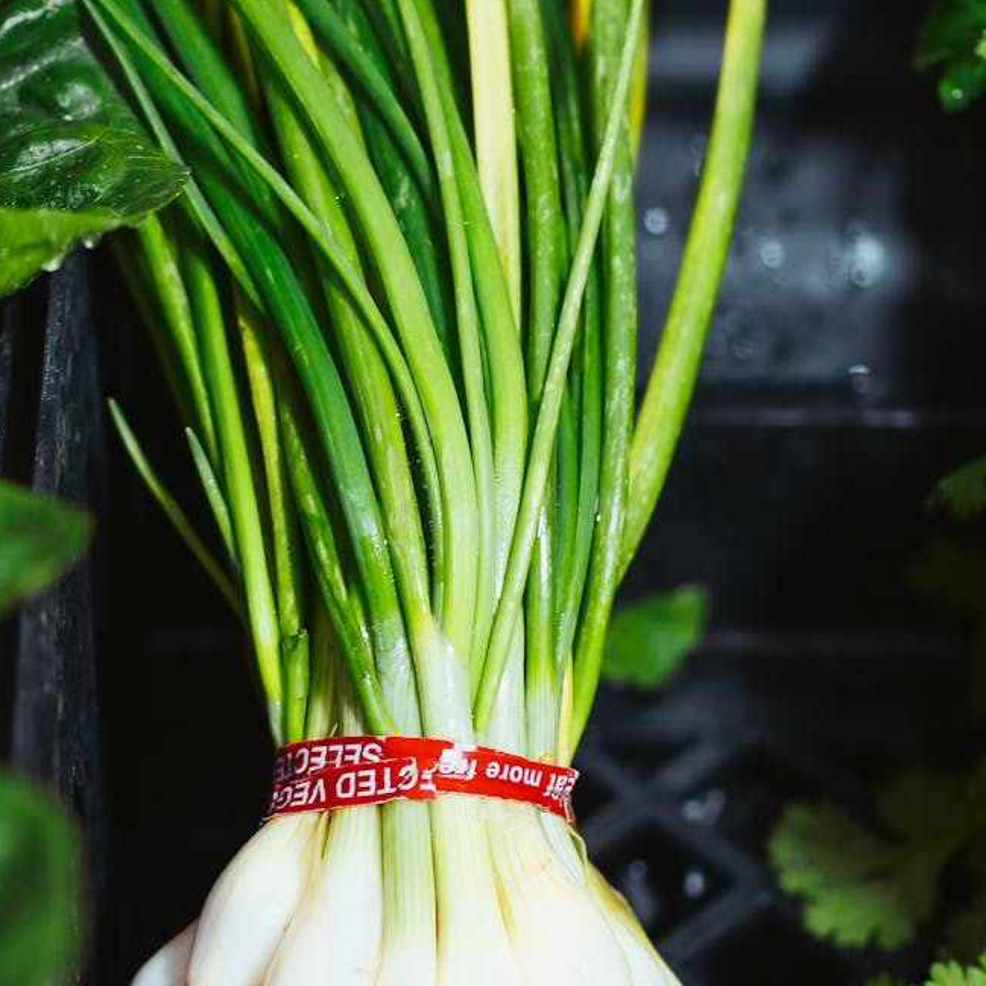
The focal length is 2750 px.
Q1. For this image, determine the depth of pixel column 18, row 702.
A1. About 430 mm from the camera.

Q2. Tell me how far it is between the cilantro leaf at column 874, row 862 and the bunch of scallions at column 400, row 455.
A2. ~165 mm

Q3. Need depth of the bunch of scallions at column 400, row 455 from the camera.
A3. It's 510 mm away.

Q4. Who is nearer to the camera, the cilantro leaf at column 874, row 862 or the red label around bunch at column 412, row 775?
A4. I'd say the red label around bunch.

Q5. how far away is pixel column 18, row 702 from the red label around bunch at column 412, row 775
A5. ~89 mm

Q6. Give me the range from the camera to pixel column 328, row 497.
A6. I'd say 521 mm.

